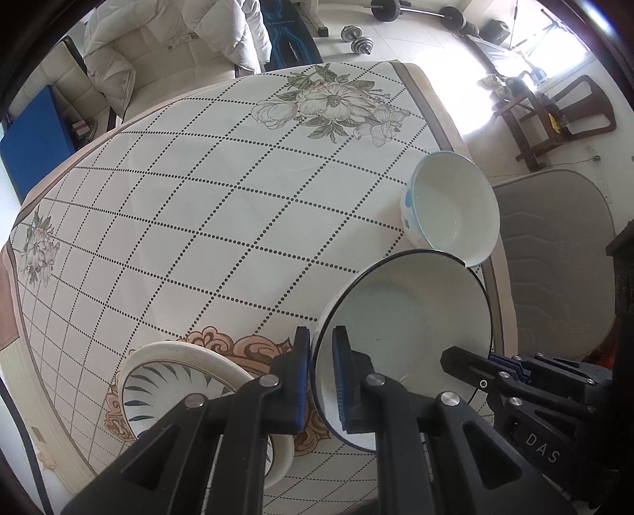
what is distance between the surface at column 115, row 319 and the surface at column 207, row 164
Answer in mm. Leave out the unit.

220

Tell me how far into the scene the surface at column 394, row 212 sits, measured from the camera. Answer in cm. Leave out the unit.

26

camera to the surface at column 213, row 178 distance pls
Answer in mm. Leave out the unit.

235

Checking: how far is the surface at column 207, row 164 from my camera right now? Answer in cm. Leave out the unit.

23

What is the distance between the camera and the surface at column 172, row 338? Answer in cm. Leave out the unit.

23

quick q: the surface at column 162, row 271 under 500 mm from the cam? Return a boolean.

true

